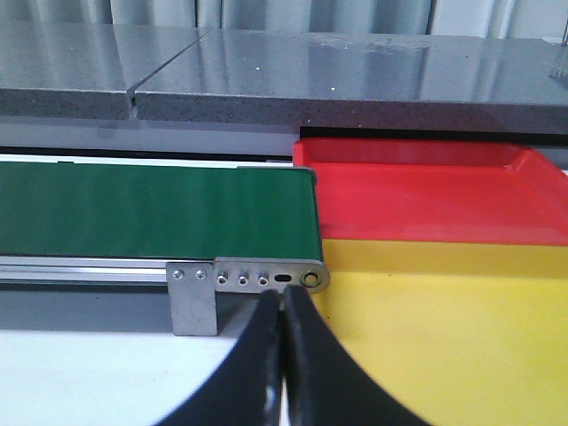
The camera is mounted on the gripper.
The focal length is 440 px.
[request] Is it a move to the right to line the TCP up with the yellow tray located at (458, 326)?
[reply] yes
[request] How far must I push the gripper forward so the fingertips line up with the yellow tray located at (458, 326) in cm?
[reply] Depth-wise, along the approach, the yellow tray located at (458, 326) lies in front of the fingers by 19.2 centimeters.
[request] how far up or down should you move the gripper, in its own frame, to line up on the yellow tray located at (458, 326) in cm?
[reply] Relative to where the jaws point in the wrist view, the yellow tray located at (458, 326) is 14.1 centimeters down.
